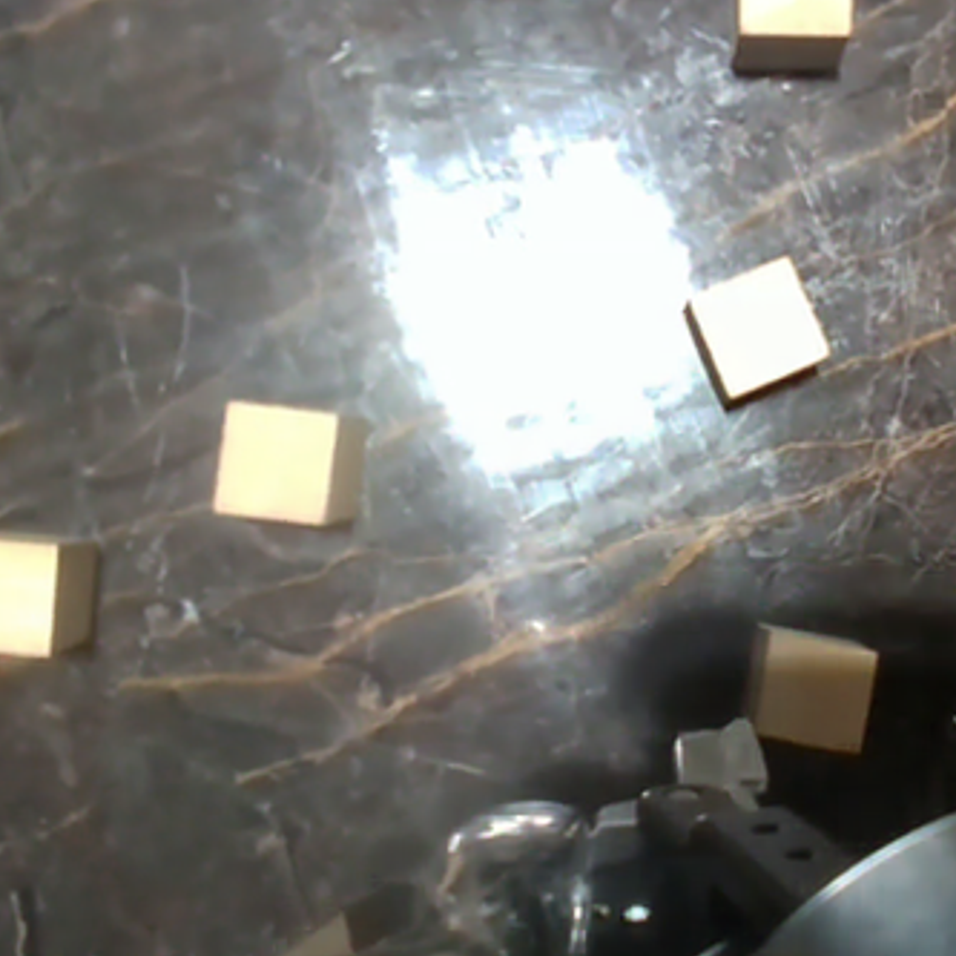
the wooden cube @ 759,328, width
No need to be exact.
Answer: 2 cm or so.
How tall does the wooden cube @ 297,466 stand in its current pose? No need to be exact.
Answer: It's 2 cm tall.
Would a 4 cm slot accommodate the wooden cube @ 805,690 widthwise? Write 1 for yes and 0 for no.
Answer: 1
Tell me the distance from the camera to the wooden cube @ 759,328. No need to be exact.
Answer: Looks like 23 cm.
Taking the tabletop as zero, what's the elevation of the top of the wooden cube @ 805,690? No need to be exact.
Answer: It reaches 2 cm.
